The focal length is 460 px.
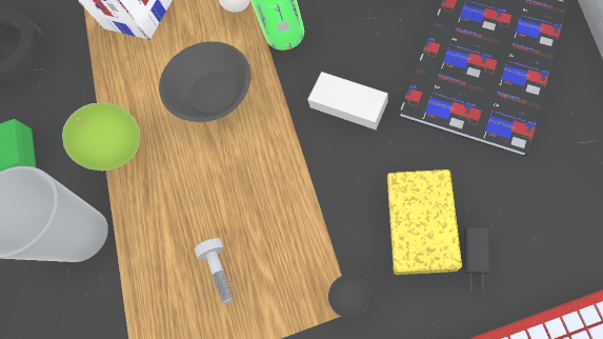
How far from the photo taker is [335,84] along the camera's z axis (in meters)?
0.566

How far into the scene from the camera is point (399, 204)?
492mm

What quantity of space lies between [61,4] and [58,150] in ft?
0.763

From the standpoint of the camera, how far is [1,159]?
59.7 cm

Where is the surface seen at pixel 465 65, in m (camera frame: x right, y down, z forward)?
(0.208, -0.131, 0.559)

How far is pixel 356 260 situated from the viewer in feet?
1.685

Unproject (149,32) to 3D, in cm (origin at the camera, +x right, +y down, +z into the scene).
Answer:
(-20.1, -18.7, 65.5)

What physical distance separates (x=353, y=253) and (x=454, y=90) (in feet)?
0.767

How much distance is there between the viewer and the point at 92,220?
0.539 m

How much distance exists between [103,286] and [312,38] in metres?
0.389

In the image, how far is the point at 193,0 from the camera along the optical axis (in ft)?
2.211

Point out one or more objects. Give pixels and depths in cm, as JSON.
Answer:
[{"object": "sponge", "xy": [423, 222], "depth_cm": 48.1}, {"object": "bolt", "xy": [215, 265], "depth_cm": 51.6}]

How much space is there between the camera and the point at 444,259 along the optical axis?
465 millimetres

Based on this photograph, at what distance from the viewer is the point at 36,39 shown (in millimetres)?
670
